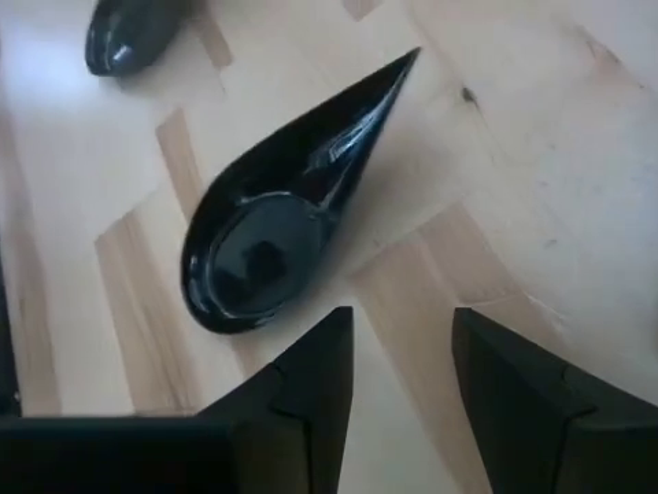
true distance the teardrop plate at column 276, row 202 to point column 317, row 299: 2.5 centimetres
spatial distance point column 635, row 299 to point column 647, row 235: 1.2 centimetres
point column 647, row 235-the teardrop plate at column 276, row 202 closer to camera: Point column 647, row 235
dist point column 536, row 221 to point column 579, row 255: 1.0 centimetres
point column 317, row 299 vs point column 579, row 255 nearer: Point column 579, row 255
